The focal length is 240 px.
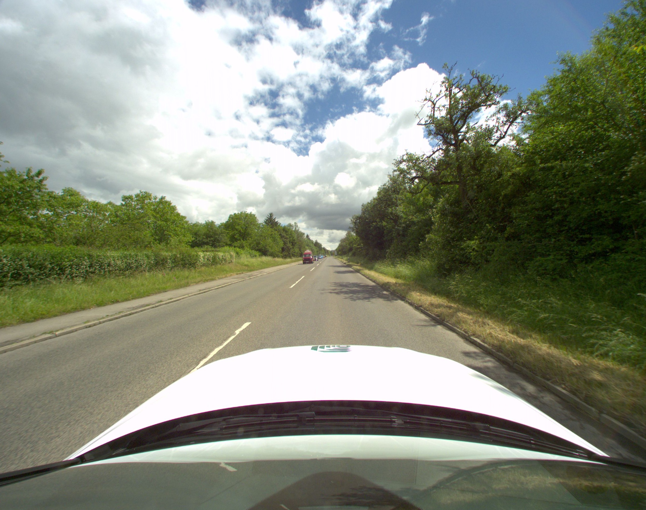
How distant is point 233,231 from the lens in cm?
6797

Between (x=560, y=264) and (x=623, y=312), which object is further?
(x=560, y=264)

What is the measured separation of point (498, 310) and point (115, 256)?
17759 millimetres

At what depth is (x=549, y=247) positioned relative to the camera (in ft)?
24.2

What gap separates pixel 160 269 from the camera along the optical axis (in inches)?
662

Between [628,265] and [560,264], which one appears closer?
[628,265]

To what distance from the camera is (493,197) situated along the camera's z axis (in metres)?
9.60

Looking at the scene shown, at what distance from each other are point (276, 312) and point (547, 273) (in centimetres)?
790

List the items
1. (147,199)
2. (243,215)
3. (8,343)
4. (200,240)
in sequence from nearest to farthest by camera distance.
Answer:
(8,343) → (147,199) → (200,240) → (243,215)

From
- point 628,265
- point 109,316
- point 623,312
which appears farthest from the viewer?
point 109,316

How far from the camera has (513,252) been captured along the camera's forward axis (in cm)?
854

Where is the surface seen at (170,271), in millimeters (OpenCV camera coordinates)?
(-11587, 1333, 17821)

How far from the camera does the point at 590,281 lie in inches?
229

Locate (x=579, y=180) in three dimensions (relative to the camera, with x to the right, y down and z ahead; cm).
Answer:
(654, -186, 627)

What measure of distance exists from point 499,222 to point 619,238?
339 centimetres

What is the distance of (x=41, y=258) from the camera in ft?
32.4

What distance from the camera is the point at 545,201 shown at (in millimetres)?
7414

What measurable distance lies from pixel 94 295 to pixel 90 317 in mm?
3220

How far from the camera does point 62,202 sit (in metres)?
13.3

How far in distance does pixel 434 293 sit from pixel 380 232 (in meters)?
19.8

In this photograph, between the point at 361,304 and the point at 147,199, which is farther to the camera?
the point at 147,199

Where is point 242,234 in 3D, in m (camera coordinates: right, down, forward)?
(-23.77, -5.37, 67.75)

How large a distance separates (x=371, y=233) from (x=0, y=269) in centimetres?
2691
